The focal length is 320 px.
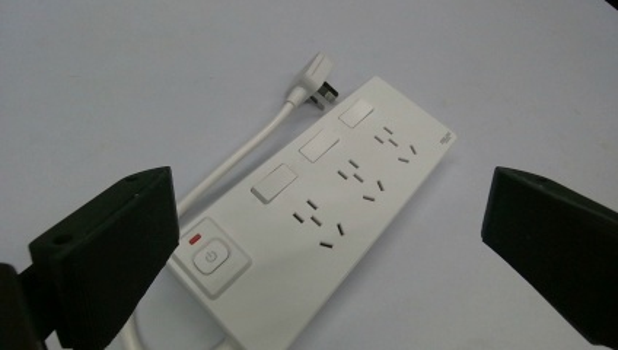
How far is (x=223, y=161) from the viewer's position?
233 millimetres

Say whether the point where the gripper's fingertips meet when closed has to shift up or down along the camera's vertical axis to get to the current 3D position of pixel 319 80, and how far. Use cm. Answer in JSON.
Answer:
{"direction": "up", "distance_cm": 7.5}

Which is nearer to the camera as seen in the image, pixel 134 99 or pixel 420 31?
pixel 134 99

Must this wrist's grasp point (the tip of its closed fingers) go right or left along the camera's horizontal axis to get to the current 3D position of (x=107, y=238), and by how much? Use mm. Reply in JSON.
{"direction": "left", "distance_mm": 51}

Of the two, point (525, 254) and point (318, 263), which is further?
point (318, 263)

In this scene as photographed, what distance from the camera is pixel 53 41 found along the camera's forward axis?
10.23 inches

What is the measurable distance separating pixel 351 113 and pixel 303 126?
4.2cm

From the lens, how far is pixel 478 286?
0.218 m

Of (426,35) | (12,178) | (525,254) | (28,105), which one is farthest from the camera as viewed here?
(426,35)

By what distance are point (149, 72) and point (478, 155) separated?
11.45 inches

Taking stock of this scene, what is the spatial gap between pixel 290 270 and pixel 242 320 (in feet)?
0.116

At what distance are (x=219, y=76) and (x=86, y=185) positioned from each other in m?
0.132

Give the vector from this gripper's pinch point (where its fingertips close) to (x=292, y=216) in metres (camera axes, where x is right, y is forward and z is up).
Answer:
(-0.020, 0.082, -0.023)

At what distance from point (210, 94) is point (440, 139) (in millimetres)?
189

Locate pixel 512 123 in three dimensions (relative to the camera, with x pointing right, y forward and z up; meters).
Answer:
(0.197, 0.305, 0.050)

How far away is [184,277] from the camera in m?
0.167

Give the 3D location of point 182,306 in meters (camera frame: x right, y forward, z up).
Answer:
(-0.073, 0.182, -0.076)

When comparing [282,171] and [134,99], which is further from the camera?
[134,99]

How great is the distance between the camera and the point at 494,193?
0.089 m

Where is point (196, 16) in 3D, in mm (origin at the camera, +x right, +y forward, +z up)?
(-109, 304, 153)

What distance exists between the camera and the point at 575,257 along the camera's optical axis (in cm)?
6.8

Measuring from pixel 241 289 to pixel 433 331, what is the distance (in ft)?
0.408

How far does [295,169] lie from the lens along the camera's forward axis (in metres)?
0.210

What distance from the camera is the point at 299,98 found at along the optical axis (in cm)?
24.6

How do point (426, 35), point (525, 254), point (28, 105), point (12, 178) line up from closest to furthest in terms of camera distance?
point (525, 254)
point (12, 178)
point (28, 105)
point (426, 35)

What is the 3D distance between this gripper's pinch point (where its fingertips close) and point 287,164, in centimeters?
10.3

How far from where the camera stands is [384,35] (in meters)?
0.338
